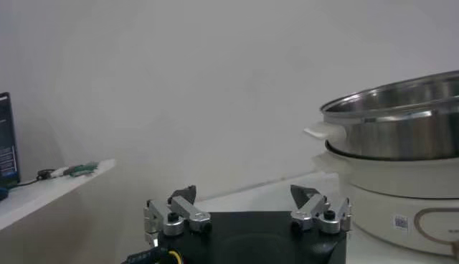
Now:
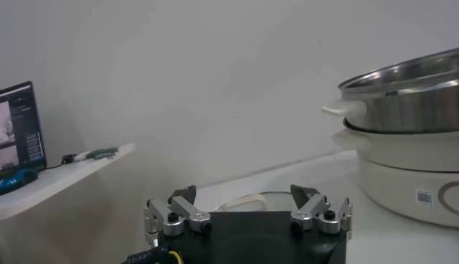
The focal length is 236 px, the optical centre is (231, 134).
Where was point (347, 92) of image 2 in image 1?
[328, 116]
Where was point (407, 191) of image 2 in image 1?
[385, 215]
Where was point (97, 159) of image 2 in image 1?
[75, 176]
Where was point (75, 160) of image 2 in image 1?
[51, 176]
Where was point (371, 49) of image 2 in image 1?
[353, 71]
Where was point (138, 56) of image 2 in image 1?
[123, 70]
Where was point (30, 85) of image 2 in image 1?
[7, 97]
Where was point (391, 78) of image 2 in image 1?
[370, 101]
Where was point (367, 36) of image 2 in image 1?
[349, 58]
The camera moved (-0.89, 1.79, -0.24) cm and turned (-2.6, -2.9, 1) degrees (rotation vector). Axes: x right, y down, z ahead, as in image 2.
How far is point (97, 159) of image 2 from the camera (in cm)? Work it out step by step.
Match in image 1: (75, 176)
Lens distortion: small
Without the rotation = (75, 176) rotated by (2.6, 2.9, -1) degrees = (93, 166)
Shift in y = 166 - 159 = 7 px, too small to triangulate
Depth ≈ 52.9 cm
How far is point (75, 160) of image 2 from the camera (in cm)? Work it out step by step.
Match in image 1: (51, 176)
Lens distortion: small
Without the rotation = (51, 176) rotated by (2.6, 2.9, -1) degrees = (71, 167)
Shift in y = 167 - 160 = 7 px, too small to triangulate
Depth ≈ 60.7 cm
